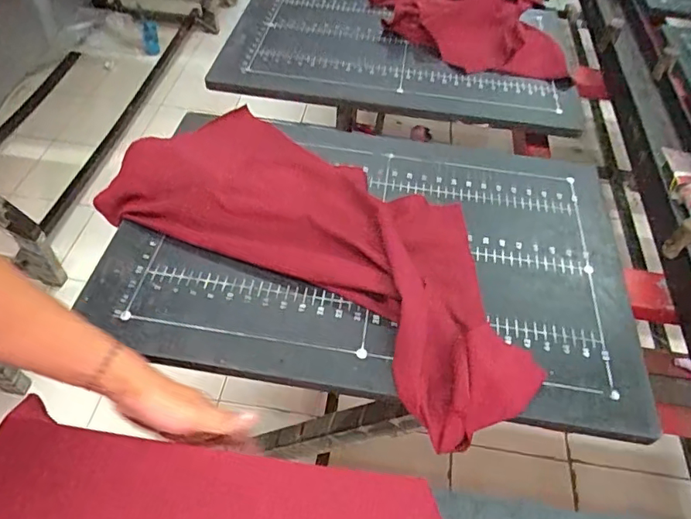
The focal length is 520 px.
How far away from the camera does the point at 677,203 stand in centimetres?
71.2

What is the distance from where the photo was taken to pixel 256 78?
892 millimetres

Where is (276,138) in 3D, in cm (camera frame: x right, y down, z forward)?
(-9.9, -17.3, 74.4)

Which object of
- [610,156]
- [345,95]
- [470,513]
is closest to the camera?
[470,513]

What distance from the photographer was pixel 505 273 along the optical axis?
2.016 ft

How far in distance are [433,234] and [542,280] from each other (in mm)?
136

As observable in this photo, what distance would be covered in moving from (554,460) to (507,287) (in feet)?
0.73

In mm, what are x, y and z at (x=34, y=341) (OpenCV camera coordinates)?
(-259, 68, 431)

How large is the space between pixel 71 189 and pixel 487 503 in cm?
206.0

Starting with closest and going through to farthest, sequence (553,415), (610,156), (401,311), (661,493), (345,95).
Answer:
(553,415), (401,311), (661,493), (345,95), (610,156)

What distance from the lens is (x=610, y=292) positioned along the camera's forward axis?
23.83 inches

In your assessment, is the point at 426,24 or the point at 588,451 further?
the point at 426,24

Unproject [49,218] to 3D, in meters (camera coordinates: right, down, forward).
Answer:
(-1.145, -0.161, 2.002)

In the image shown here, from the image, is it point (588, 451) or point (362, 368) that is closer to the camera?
point (362, 368)

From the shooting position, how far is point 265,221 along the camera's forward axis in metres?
0.60

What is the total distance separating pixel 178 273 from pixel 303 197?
0.17 m

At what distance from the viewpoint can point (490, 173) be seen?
732 millimetres

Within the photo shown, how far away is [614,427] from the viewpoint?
1.639ft

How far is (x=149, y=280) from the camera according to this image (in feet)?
1.91

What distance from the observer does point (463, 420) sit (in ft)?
1.53

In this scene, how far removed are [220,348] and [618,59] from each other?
2.642 ft

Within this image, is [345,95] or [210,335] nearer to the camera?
[210,335]

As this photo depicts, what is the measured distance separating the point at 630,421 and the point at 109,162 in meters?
2.13
